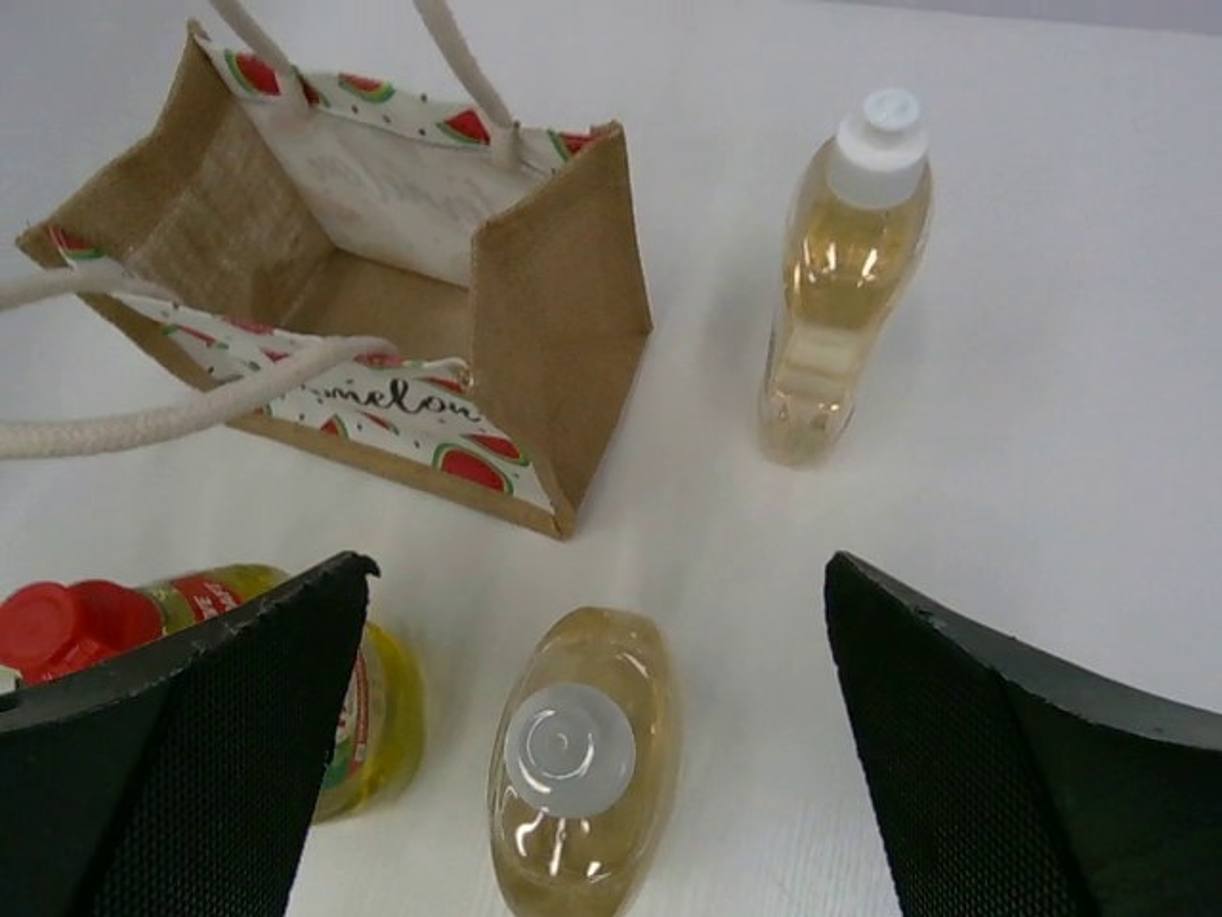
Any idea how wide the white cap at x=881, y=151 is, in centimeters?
Probably around 3.0 cm.
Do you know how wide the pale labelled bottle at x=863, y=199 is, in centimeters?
I'd estimate 4.3 cm.
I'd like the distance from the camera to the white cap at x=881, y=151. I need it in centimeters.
About 24.1 cm from the camera.
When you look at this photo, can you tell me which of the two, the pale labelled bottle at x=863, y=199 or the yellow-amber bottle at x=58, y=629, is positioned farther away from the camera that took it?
the pale labelled bottle
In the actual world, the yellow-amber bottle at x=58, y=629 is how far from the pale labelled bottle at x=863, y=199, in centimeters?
Estimated: 26.3 cm.
